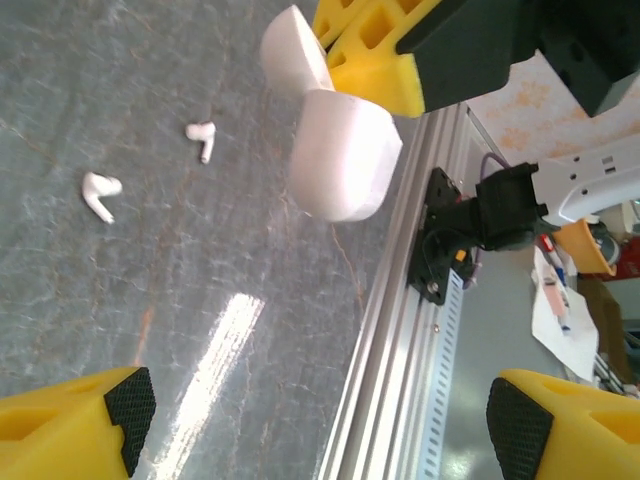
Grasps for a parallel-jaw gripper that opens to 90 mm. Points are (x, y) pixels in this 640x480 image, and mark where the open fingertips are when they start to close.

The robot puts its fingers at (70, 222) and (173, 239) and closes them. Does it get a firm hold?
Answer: No

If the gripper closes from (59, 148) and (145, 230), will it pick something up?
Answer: Yes

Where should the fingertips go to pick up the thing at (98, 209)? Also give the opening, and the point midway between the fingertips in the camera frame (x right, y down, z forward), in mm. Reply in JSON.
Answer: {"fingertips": [[50, 183], [142, 200]], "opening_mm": 54, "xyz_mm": [-140, -32, 254]}

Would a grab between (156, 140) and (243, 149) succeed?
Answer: No

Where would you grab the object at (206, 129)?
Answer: [[175, 151], [216, 118]]

